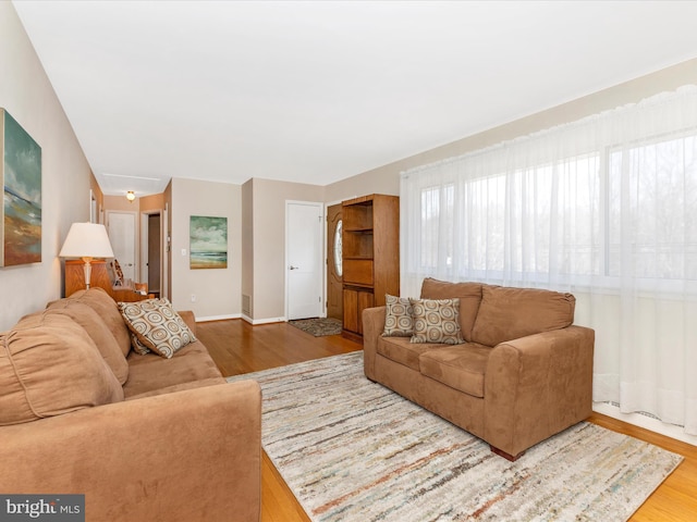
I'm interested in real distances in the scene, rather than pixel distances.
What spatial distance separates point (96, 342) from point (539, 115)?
3.57 m

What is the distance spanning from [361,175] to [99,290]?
3.72m

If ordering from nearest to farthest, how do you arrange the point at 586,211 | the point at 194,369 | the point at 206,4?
the point at 206,4 → the point at 194,369 → the point at 586,211

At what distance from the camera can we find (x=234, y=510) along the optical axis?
122 cm

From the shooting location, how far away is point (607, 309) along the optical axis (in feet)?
8.24

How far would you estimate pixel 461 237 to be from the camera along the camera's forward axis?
355 centimetres

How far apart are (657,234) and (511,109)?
4.83 feet

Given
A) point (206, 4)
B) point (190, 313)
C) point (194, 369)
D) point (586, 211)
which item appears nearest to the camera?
point (206, 4)

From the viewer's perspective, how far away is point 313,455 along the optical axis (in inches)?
79.0

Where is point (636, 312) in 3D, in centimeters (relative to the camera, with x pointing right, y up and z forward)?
(197, -35, 234)

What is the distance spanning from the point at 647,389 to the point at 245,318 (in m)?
5.22

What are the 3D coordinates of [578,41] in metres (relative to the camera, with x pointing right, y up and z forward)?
(1.35, 1.29, 2.00)

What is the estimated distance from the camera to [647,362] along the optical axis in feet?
7.54

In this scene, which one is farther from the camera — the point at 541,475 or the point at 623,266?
the point at 623,266

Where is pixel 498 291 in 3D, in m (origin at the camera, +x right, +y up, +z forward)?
(1.21, -0.25, 2.76)

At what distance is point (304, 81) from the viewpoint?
2.45m

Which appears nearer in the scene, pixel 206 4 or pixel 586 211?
pixel 206 4

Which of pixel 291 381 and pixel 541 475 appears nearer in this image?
pixel 541 475

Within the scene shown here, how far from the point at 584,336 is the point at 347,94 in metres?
2.42

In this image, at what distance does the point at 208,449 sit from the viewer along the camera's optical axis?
1163 millimetres

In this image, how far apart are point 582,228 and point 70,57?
374 cm

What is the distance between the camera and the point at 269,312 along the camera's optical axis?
5684 mm

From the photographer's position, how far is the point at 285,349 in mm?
4133
